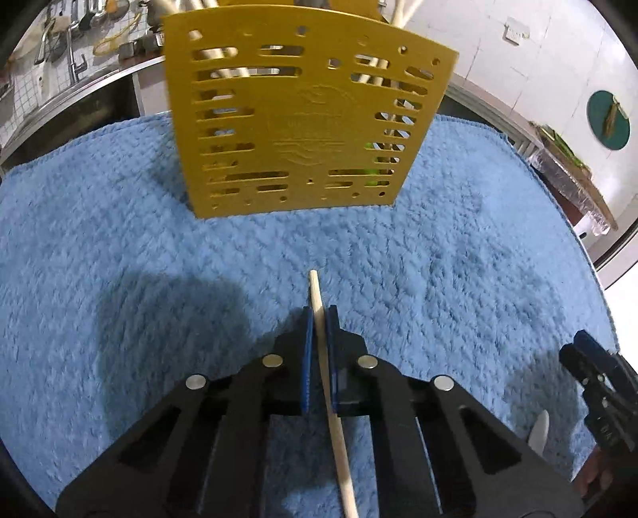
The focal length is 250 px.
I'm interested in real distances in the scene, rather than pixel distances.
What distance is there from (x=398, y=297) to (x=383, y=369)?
72 millimetres

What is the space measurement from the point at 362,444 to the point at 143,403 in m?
0.111

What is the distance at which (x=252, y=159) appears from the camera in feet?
0.408

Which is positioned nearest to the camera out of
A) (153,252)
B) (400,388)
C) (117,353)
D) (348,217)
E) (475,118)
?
(400,388)

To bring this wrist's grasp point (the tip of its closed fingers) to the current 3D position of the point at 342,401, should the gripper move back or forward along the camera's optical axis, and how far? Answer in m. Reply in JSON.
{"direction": "back", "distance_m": 0.065}

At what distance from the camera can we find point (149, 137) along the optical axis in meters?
0.195

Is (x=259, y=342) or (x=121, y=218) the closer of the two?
(x=259, y=342)

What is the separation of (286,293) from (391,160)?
0.111 metres

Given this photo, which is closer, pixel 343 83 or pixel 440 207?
pixel 343 83

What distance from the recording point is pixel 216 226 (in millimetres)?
147

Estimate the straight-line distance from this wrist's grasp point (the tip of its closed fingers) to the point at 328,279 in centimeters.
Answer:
2.4

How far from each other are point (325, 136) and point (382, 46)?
59 mm

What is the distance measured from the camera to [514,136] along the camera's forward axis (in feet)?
2.026

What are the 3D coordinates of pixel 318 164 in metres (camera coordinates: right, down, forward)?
(0.000, -0.053, 0.139)

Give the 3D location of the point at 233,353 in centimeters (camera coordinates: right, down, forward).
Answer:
(-4.2, 4.9, 10.9)

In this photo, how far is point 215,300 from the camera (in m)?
0.122

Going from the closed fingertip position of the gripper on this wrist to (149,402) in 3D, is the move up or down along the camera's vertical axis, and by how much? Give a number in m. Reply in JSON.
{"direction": "down", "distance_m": 0.039}

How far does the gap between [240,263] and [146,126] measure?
0.234 metres

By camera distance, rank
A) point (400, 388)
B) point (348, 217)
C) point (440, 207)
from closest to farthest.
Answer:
point (400, 388)
point (348, 217)
point (440, 207)

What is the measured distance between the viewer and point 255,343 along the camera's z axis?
0.373 feet

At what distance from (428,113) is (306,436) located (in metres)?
0.188

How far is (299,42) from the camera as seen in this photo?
0.249ft

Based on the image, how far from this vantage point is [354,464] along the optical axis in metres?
0.086

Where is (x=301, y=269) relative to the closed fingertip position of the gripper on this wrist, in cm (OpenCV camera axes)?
(-1.0, -2.6, 1.1)

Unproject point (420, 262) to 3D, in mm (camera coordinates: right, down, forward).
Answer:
(69, 6, 159)

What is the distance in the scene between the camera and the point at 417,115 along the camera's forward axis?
12.1 centimetres
